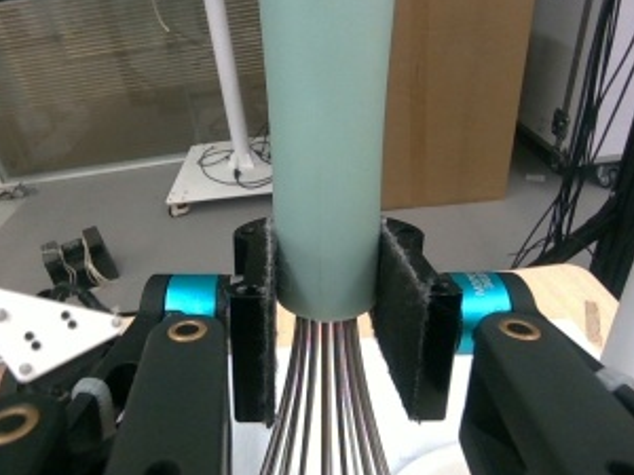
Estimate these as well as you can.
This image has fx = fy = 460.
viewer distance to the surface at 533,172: 81.4 in
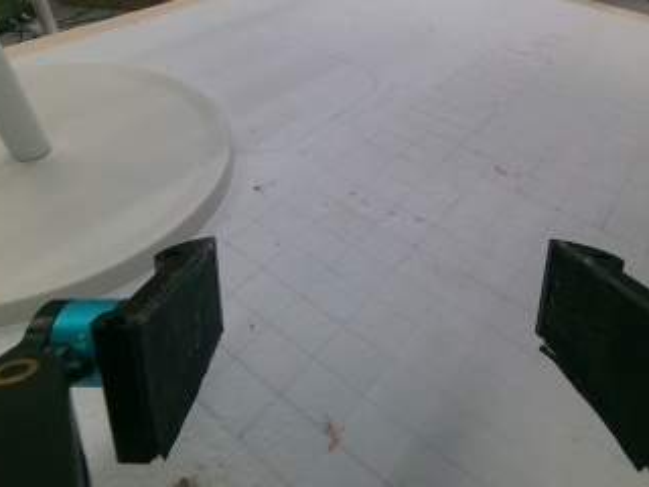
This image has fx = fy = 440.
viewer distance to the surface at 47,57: 13.4 in
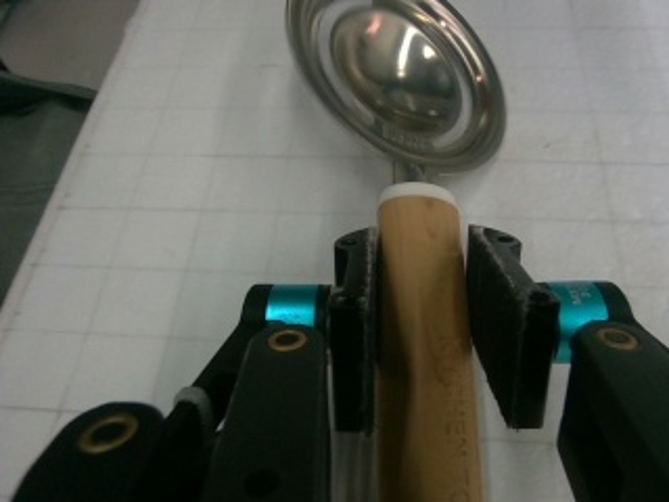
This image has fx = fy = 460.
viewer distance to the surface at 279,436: 2.0 in
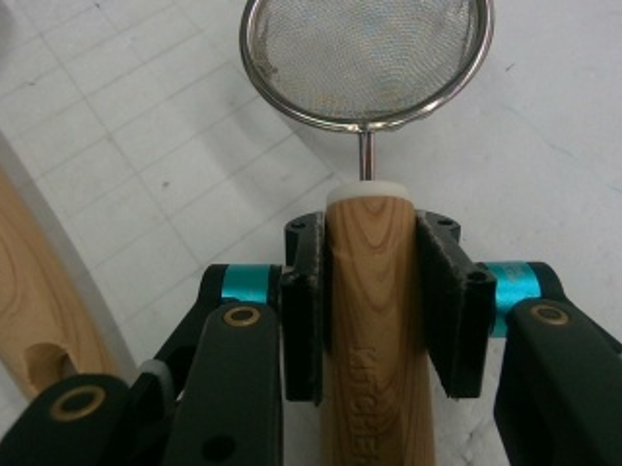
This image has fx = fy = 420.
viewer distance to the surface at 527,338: 2.4 in
